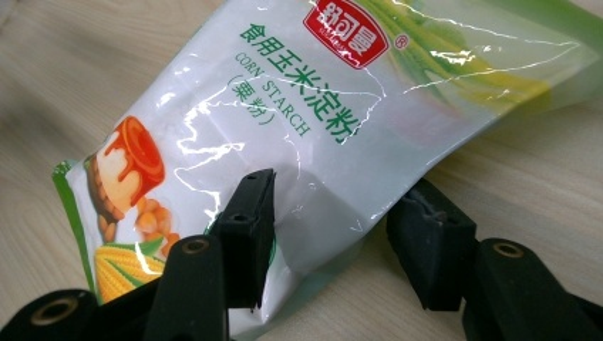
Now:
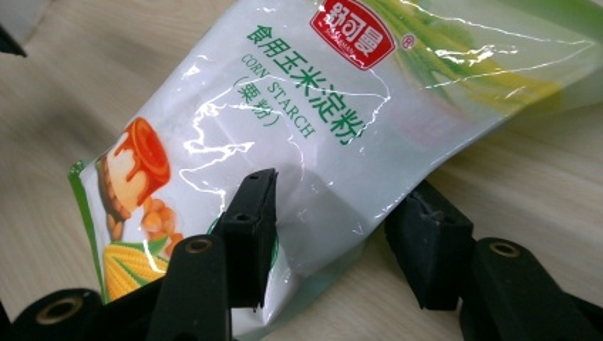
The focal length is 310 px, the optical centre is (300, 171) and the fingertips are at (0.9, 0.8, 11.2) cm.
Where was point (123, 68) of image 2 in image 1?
[92, 71]
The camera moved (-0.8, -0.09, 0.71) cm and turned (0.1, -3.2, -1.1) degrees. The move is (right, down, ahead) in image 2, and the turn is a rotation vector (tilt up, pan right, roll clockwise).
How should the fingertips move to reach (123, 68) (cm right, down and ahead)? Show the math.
Same point in image 1: (92, 71)
Lens distortion: small
Corrected for the turn = (92, 71) rotated by (-0.1, 3.2, 1.1) degrees = (118, 71)
Shift in x = 118 - 123 = -5 px, too small to triangulate
Depth by eye ≈ 21.9 cm
Right of the camera ≈ -12.7 cm
Down from the camera ≈ -7.3 cm
From the fingertips = (right, down, depth) - fingertips = (-12.7, -7.3, 21.9) - (0.9, 0.8, 11.2) = (-13.6, -8.1, 10.7) cm
Would closing now pinch that exact spot? no
